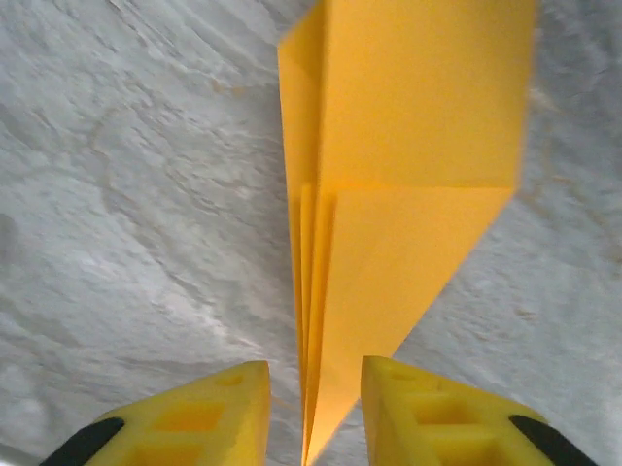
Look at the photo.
[request] Tell me the distance from the viewpoint to the paper plane at pixel 408,147. Give it in m. No need to be exact.
[reply] 0.15
[request] What distance is the surface at 289,341 from the camera at? Give it in m. No need to be exact.
[reply] 0.16
[request] Tell me the distance between the camera and the surface at 15,110. Give it in m. No need to be exact.
[reply] 0.14
[request] Estimate the camera's range to the surface at 114,421. Give it in m. No need to be exact.
[reply] 0.06
